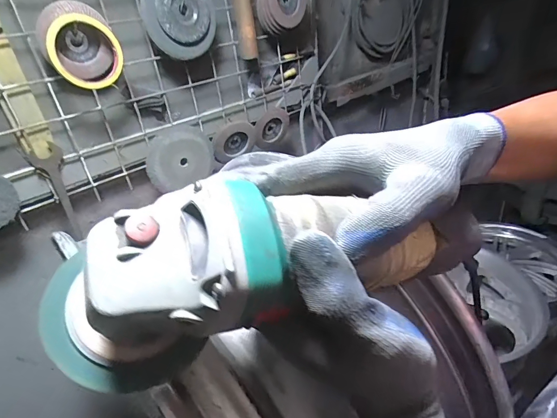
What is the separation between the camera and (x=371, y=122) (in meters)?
1.156

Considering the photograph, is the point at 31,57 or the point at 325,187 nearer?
the point at 325,187

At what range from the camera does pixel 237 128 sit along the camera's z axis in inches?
27.22

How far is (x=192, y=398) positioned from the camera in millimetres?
219

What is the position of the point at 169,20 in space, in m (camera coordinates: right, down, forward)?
(-0.167, -0.287, 0.546)

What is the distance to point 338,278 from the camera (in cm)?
16.8

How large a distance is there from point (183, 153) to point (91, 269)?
509mm

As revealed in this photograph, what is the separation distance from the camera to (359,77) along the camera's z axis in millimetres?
986

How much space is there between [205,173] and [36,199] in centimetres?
27.7

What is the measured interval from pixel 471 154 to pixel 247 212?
170mm

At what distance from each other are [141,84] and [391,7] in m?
0.771

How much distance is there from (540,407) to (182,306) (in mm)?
334

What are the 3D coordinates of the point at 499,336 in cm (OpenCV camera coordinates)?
(68.1, 39.4, 106.8)

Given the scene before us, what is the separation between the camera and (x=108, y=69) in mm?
532

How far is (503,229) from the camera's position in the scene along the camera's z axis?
142.9cm

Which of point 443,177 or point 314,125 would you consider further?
point 314,125

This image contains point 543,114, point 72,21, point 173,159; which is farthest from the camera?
point 173,159

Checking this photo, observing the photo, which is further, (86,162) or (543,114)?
(86,162)

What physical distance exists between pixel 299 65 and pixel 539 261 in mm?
1132

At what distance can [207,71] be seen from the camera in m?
0.640

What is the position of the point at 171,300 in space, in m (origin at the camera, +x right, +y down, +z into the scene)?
(-0.049, 0.042, 0.159)

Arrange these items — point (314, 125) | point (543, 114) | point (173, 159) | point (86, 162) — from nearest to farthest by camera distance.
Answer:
point (543, 114)
point (86, 162)
point (173, 159)
point (314, 125)

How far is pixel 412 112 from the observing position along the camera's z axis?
1.241m
